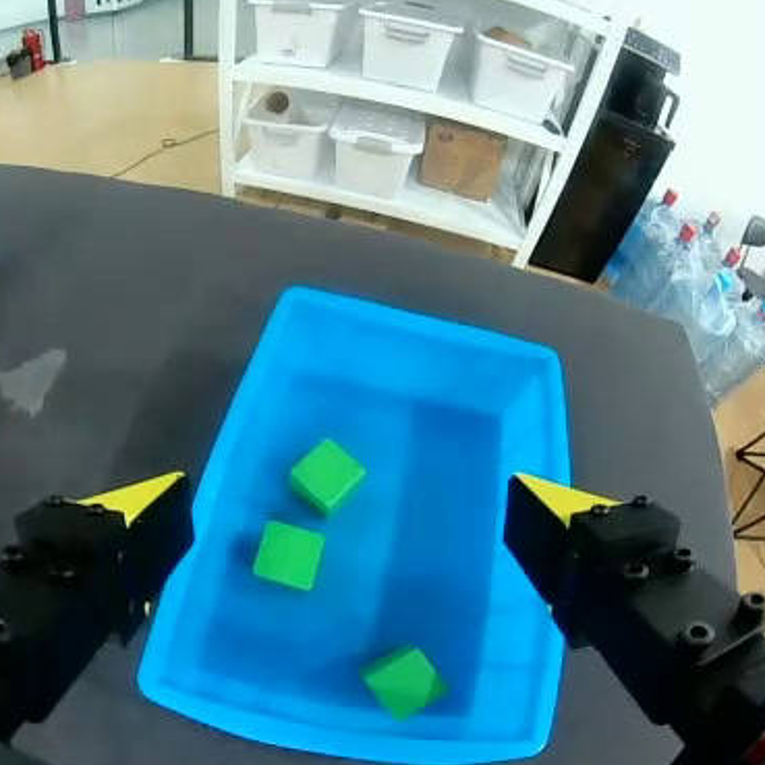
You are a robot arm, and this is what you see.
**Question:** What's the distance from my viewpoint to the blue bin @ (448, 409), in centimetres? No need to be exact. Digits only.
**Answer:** 29

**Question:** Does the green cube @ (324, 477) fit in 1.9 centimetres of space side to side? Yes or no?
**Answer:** no

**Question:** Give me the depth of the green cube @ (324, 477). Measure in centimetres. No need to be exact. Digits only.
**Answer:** 23

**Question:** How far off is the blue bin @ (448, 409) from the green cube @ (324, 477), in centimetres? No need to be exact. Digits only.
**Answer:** 10

